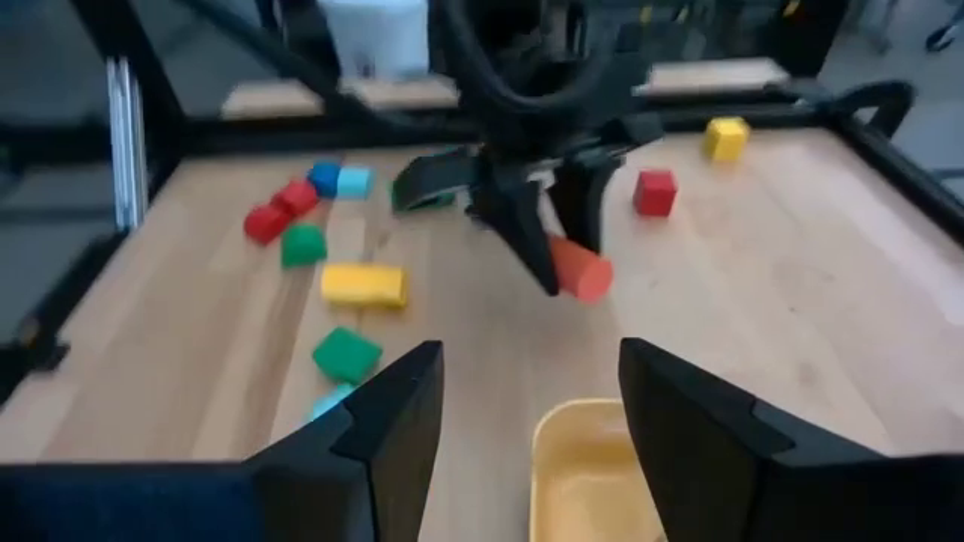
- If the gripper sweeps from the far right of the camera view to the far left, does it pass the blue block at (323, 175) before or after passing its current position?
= after
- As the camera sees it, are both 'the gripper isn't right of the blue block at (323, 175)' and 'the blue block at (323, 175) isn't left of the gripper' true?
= no
